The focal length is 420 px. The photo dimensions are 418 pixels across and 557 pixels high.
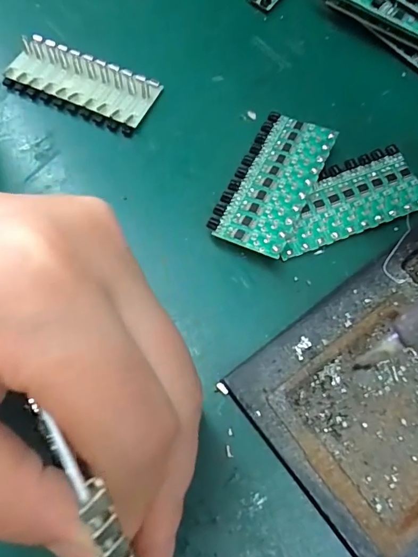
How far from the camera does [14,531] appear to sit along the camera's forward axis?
0.09 m

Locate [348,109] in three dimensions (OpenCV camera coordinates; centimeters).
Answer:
(7.6, -9.3, 23.3)

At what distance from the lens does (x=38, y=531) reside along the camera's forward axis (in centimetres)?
9.6

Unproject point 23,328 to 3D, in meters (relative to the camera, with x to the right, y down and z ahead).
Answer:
(-0.034, 0.009, 0.078)

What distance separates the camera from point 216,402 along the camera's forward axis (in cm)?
17.7

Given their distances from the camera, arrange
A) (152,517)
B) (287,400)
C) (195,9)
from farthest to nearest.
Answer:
(195,9) → (287,400) → (152,517)

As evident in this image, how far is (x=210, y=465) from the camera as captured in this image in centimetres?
16.8

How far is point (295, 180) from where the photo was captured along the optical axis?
20.4cm

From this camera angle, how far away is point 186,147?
22.5cm

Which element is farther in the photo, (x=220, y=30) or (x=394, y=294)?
(x=220, y=30)

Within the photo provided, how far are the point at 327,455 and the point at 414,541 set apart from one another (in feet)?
0.13

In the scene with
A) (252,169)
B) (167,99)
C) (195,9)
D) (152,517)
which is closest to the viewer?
(152,517)

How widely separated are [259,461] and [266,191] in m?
0.12

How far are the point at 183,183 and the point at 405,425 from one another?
14.8cm

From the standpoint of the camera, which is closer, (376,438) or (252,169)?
(376,438)

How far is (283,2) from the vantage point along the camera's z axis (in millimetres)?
259

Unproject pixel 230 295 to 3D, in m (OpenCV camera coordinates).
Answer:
(0.010, 0.008, 0.194)

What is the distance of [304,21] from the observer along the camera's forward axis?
0.842 ft

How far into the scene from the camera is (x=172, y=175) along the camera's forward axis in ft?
0.71

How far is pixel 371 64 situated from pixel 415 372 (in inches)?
6.98

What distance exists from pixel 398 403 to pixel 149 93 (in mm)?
192

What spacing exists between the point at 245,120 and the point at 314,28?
8.4cm

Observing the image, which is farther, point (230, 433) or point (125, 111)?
point (125, 111)
